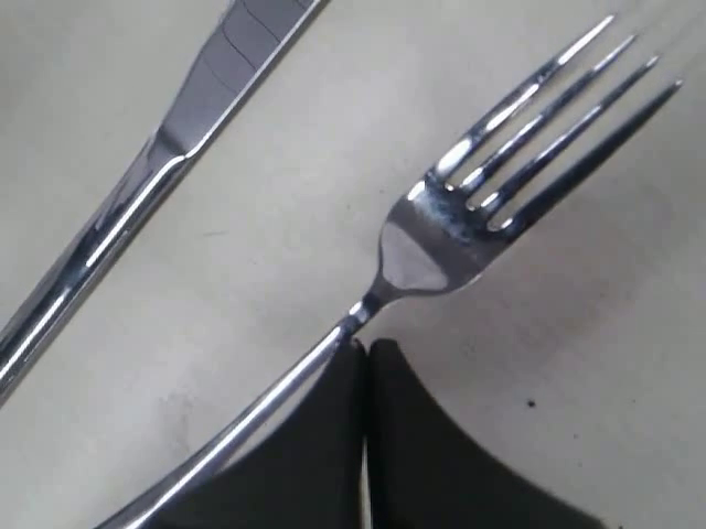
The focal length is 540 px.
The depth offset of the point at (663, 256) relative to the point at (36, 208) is -1.0 inches.
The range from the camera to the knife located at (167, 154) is 5.4 inches.
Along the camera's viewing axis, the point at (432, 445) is 3.0 inches out.
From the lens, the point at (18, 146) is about 5.7 inches away.
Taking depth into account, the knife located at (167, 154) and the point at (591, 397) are 4.6 inches apart.
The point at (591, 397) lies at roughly 4.9 inches from the camera.
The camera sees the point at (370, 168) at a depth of 5.0 inches.
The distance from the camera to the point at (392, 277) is 5.1 inches.
